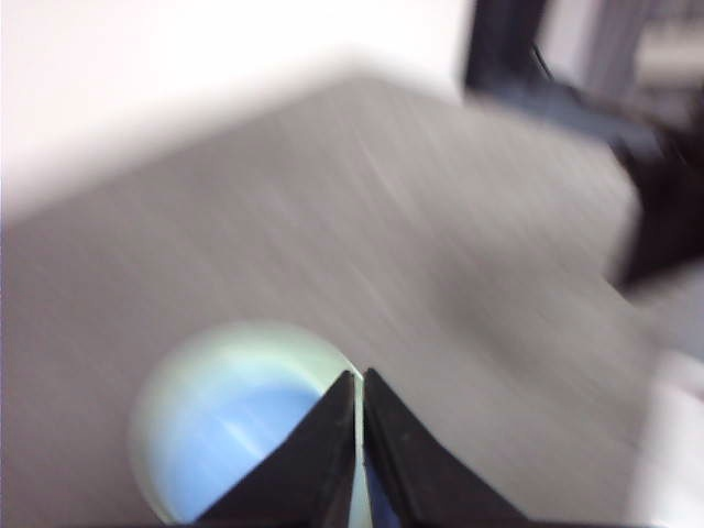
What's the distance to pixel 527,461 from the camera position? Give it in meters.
Approximately 0.446 meters
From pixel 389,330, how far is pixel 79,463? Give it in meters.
Approximately 0.315 meters
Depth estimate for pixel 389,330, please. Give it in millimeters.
Approximately 559 millimeters
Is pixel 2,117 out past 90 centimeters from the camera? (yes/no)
No
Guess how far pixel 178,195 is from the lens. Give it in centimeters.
Approximately 74.3 centimeters
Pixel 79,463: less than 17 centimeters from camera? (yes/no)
No
